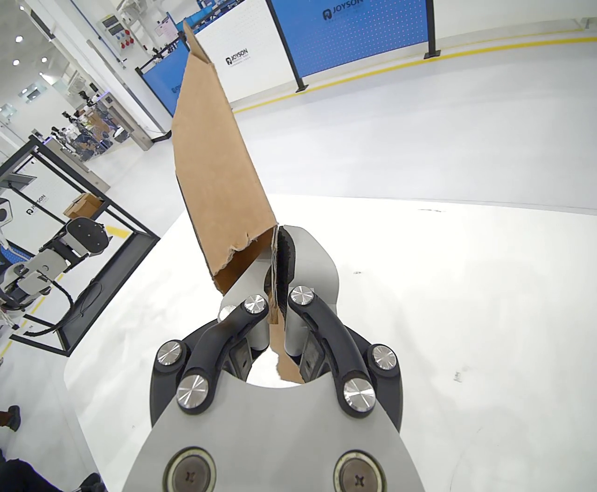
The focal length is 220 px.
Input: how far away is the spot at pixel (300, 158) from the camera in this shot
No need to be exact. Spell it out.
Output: One thousand nine hundred twenty-seven millimetres
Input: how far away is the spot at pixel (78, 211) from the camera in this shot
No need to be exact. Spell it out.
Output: One thousand fifty-four millimetres
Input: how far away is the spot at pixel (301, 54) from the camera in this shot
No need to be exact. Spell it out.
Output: Two thousand four hundred sixty-six millimetres
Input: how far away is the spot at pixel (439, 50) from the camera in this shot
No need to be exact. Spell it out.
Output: One thousand nine hundred thirty-nine millimetres
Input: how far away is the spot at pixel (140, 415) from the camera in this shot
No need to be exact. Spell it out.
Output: Three hundred thirty-five millimetres
